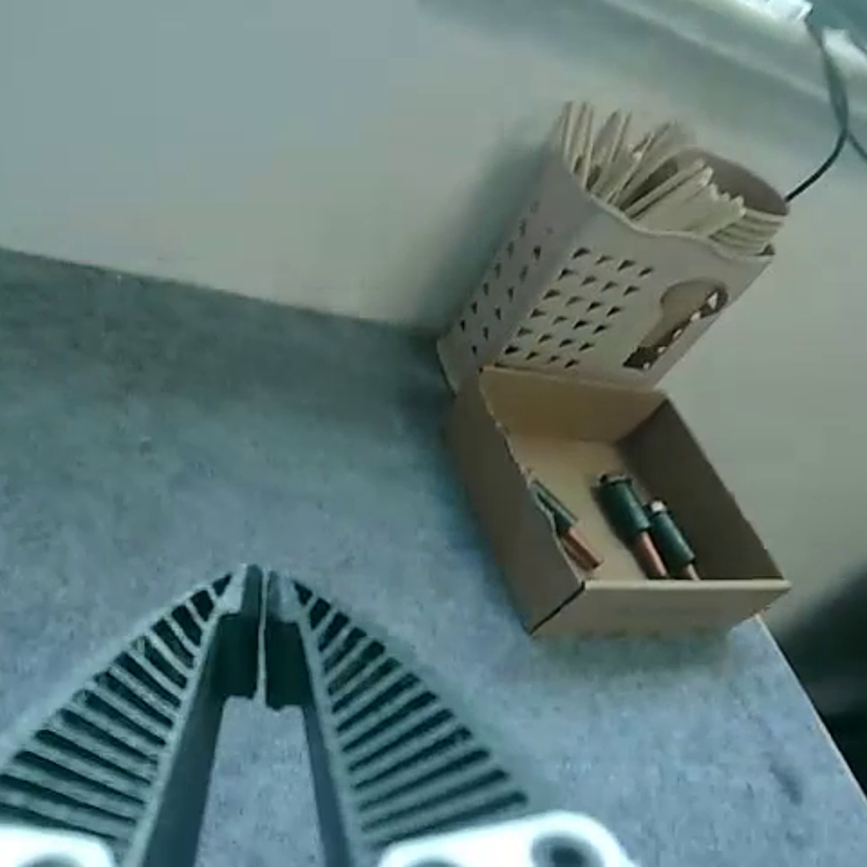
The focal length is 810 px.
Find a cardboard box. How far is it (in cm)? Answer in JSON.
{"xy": [560, 428], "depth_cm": 64.5}
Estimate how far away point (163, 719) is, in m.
0.096
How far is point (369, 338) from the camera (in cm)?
63.1
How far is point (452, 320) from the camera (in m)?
0.664
